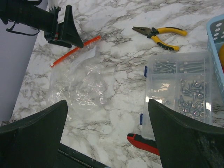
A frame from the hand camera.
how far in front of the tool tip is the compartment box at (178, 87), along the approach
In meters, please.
I'd say 0.122 m.
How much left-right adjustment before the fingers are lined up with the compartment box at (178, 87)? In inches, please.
6.4 in right, roughly.
